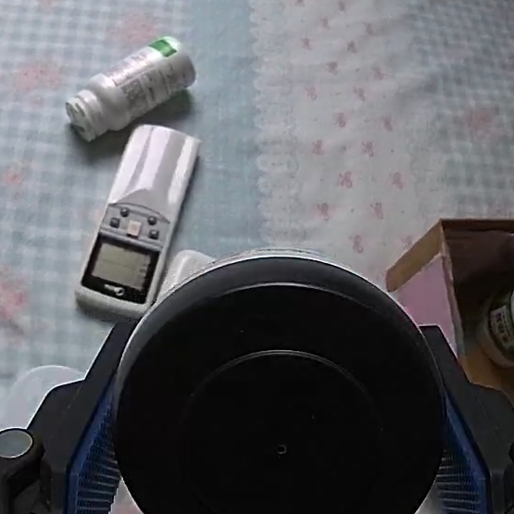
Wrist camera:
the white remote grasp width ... 0.056 metres.
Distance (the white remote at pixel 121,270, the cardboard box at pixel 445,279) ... 0.226 metres.
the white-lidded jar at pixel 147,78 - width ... 0.046 metres.
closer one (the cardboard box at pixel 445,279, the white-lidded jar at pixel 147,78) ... The cardboard box.
